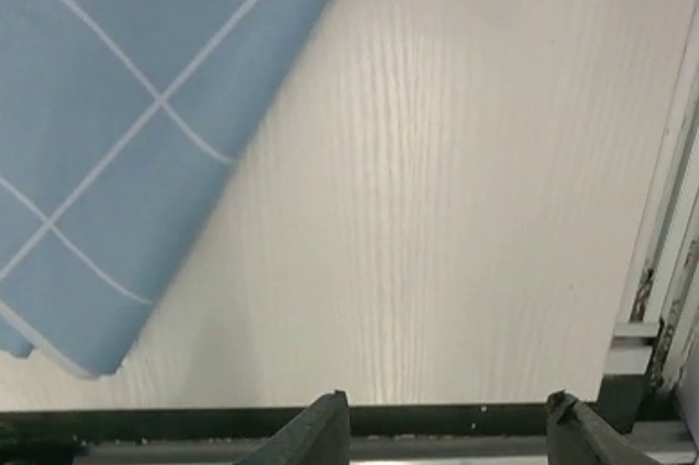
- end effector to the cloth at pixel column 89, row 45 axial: 17.4 cm
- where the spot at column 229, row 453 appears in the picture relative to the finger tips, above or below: below
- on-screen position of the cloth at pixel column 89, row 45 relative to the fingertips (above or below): above
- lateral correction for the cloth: left: 14.0 cm
